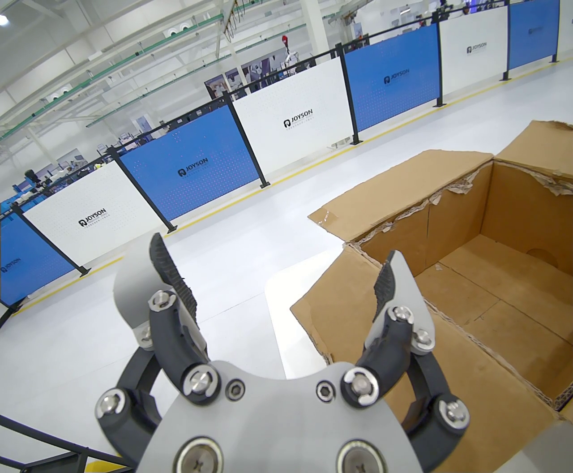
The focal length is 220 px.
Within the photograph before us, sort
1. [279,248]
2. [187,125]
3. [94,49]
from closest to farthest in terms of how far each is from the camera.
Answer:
[279,248] < [187,125] < [94,49]

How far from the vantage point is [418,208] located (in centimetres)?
34.4

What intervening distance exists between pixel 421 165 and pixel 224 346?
1.28m

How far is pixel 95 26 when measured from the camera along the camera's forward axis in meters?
5.67

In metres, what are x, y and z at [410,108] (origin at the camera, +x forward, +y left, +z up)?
(2.860, -1.825, 1.845)

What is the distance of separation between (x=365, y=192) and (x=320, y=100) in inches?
107.11

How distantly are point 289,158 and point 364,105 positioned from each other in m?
1.19

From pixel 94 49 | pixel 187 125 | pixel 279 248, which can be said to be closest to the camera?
pixel 279 248

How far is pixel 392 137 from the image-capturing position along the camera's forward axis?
2.66 meters

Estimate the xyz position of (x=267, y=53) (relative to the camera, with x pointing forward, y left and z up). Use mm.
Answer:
(7738, 422, 7024)

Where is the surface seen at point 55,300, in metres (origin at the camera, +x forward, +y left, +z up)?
(2.549, 2.852, -0.761)

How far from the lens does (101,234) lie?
276.3cm

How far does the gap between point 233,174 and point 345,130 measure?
1.59m

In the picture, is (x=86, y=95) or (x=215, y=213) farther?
(x=86, y=95)

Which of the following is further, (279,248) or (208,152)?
(208,152)

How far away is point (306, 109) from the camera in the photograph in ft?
8.45

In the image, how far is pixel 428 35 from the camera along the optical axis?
246.1cm

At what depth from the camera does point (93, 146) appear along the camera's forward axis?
757.6 centimetres

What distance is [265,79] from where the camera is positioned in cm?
245.7

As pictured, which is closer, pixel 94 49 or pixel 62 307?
pixel 62 307

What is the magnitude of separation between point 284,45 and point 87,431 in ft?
35.47

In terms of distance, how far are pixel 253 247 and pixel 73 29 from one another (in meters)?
9.39

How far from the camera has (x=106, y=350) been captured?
1.57 m
